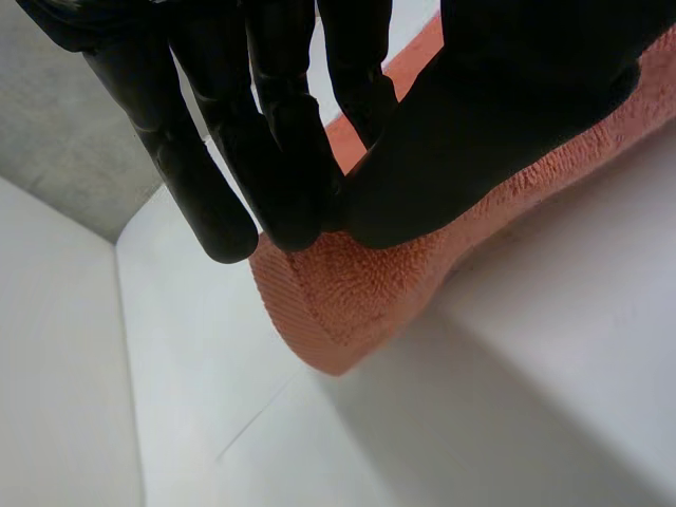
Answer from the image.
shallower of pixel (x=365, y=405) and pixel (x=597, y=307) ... pixel (x=597, y=307)
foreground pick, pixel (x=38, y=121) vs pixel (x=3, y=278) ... pixel (x=3, y=278)
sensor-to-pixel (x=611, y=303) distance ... 18.6 centimeters
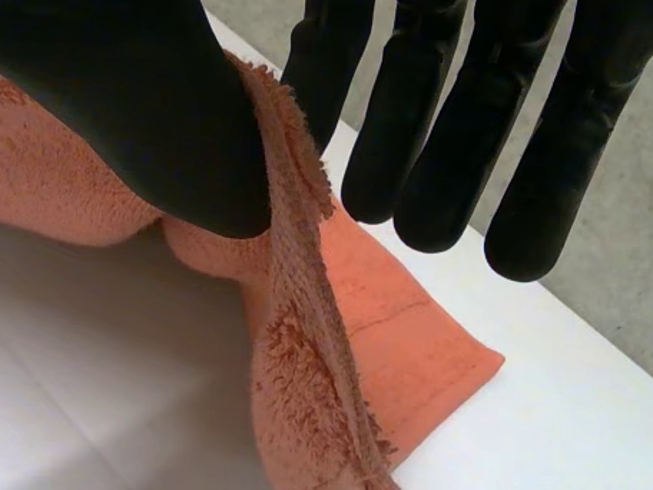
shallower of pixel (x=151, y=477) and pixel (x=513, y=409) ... pixel (x=151, y=477)
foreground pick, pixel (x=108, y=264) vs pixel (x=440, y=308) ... pixel (x=108, y=264)
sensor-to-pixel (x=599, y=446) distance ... 41.0 centimeters
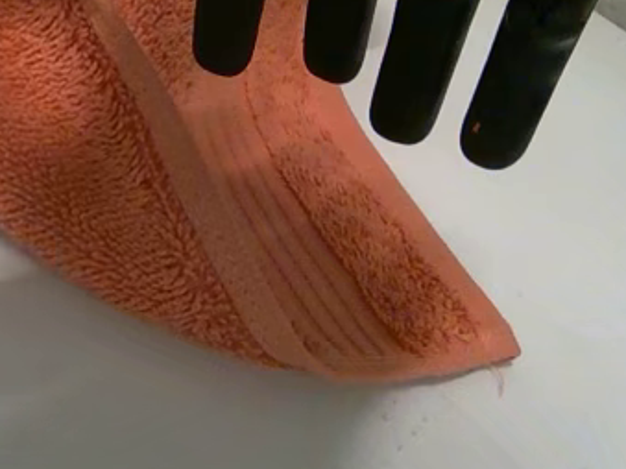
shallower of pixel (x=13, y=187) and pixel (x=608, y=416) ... pixel (x=13, y=187)
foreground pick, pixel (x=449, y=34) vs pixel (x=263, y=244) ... pixel (x=449, y=34)
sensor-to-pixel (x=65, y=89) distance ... 16.8 centimeters
